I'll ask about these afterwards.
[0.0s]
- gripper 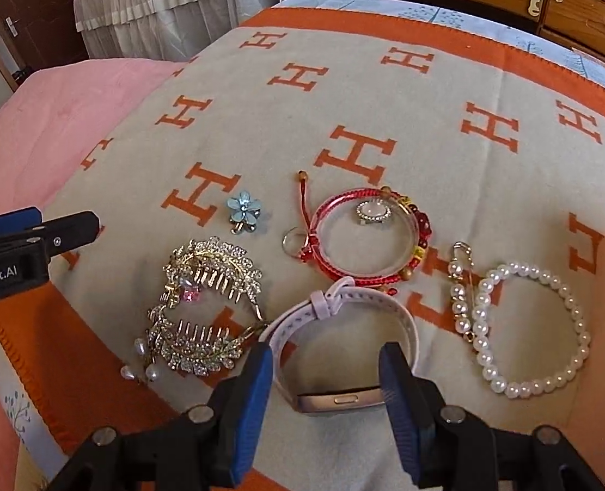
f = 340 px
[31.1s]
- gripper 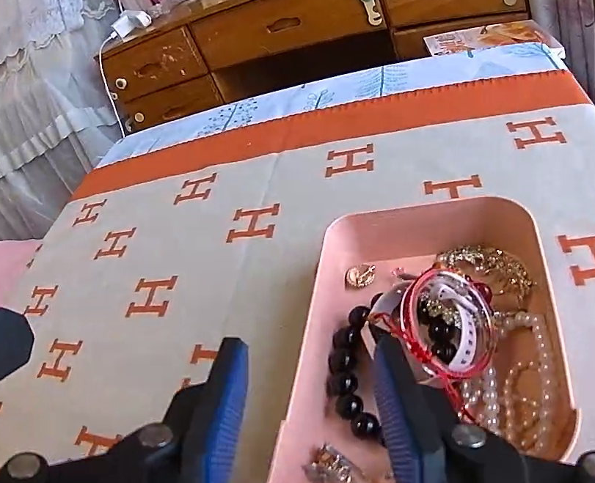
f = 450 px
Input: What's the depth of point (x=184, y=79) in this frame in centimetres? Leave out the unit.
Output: 116.8
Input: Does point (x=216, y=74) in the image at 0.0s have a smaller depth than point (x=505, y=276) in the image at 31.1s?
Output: no
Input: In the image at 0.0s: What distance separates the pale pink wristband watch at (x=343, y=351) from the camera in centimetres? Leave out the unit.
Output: 15.0
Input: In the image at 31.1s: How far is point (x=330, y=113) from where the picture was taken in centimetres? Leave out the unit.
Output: 49.3
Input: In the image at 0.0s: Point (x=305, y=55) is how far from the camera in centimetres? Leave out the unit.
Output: 30.1
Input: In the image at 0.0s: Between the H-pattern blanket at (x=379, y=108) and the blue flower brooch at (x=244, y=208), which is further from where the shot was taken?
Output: H-pattern blanket
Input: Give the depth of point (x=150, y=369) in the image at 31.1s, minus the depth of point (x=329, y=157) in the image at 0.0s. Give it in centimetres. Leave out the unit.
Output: 9.7
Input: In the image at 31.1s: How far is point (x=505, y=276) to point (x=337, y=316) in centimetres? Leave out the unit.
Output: 10.9
